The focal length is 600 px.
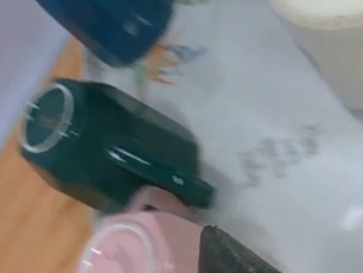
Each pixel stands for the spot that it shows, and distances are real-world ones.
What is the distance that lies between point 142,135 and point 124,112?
0.019 metres

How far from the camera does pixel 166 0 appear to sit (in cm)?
51.4

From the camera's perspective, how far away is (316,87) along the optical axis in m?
0.411

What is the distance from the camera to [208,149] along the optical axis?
1.436 ft

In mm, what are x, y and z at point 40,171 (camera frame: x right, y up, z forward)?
(-91, -23, 378)

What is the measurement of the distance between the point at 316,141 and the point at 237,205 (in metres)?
0.064

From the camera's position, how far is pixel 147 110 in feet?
1.347

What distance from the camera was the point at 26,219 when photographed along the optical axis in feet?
1.727

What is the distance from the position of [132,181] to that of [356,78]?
0.144 metres

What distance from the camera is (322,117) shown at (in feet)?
1.308

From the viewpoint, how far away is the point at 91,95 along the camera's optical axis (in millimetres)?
370

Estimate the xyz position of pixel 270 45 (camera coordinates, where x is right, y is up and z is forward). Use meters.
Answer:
(0.061, 0.064, 0.446)

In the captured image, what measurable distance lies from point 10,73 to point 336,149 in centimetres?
35.3

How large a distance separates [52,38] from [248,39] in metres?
0.242

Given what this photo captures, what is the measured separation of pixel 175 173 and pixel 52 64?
0.285m

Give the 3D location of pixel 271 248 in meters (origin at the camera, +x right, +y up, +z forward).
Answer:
(0.054, -0.069, 0.380)

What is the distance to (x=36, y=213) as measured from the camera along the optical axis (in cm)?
52.4

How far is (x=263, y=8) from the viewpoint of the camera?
1.526 feet
